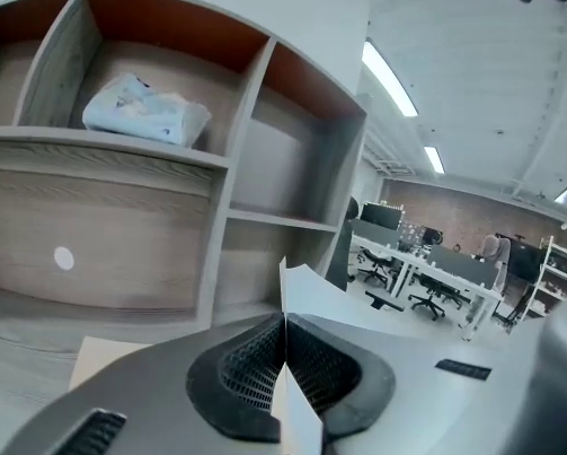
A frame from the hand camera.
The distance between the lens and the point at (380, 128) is 2.8 m.
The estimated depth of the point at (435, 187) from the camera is 3.5 m.
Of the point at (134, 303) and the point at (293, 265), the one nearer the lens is the point at (134, 303).
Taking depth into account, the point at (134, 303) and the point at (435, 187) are 5.5 m apart.
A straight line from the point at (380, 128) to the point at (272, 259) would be 3.6 m long.
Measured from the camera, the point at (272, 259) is 0.5 m away.
